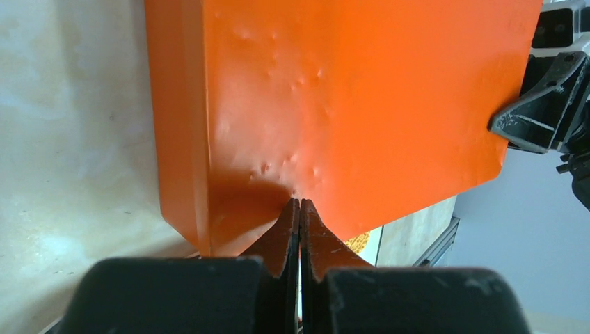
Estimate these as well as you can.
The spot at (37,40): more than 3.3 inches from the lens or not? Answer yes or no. Yes.
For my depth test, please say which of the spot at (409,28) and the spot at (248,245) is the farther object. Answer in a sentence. The spot at (409,28) sits farther back.
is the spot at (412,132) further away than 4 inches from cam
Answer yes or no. Yes.
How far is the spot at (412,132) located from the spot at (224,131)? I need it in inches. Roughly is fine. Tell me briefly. Looks like 6 inches.
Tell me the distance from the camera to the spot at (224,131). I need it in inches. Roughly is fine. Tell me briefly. About 5 inches from the camera.
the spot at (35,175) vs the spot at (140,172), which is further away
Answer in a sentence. I think the spot at (140,172).
